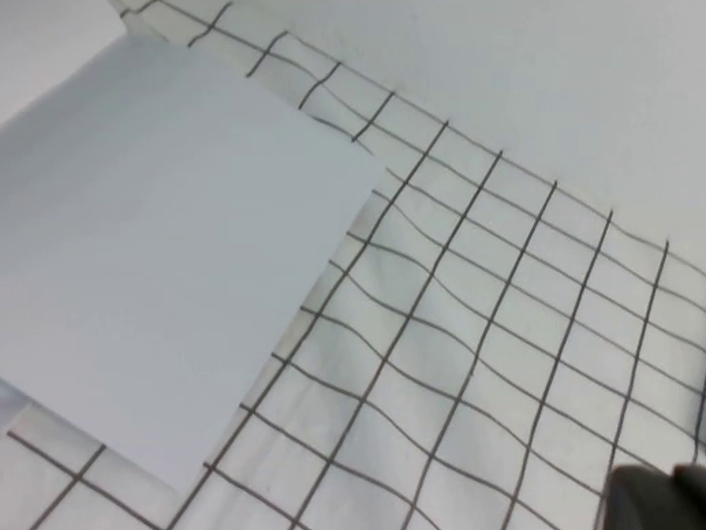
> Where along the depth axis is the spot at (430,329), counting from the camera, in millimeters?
509 millimeters
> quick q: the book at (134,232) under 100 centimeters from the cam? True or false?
true
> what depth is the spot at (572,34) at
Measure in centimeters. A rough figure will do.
58 centimeters
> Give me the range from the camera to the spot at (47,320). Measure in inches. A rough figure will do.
17 inches
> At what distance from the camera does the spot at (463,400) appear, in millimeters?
481 millimeters
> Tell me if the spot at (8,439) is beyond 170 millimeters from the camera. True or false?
true
